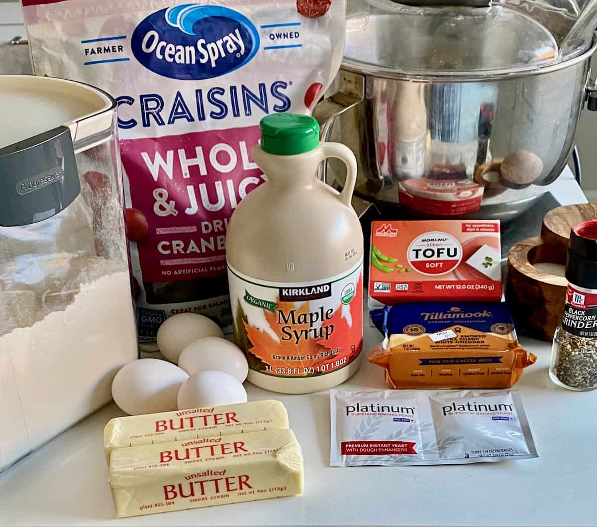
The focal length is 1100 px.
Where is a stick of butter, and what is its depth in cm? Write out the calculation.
Position in the image: (206, 471)
Edges: (111, 484), (301, 461)
Apparent size = √((301 - 111)² + (484 - 461)²) = 191 px
Actual size ≈ 13.0 cm
Distance from the camera = focal length · actual size / apparent size = 1100 · 13.0 / 191 = 74.9 cm
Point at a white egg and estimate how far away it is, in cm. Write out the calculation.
Position in the image: (148, 386)
Edges: (112, 394), (188, 377)
Apparent size = √((188 - 112)² + (394 - 377)²) = 78 px
Actual size ≈ 5.8 cm
Distance from the camera = focal length · actual size / apparent size = 1100 · 5.8 / 78 = 81.8 cm
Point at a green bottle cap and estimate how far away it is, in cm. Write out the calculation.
Position in the image: (289, 134)
Edges: (261, 134), (319, 134)
Apparent size = 319 - 261 = 58 px
Actual size ≈ 4.1 cm
Distance from the camera = focal length · actual size / apparent size = 1100 · 4.1 / 58 = 77.8 cm
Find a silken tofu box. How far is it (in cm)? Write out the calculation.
Position in the image: (435, 262)
Edges: (370, 264), (500, 258)
Apparent size = √((500 - 370)² + (264 - 258)²) = 130 px
Actual size ≈ 10.8 cm
Distance from the camera = focal length · actual size / apparent size = 1100 · 10.8 / 130 = 91.4 cm
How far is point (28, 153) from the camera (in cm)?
70.9
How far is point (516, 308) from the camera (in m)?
0.91
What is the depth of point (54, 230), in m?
0.77
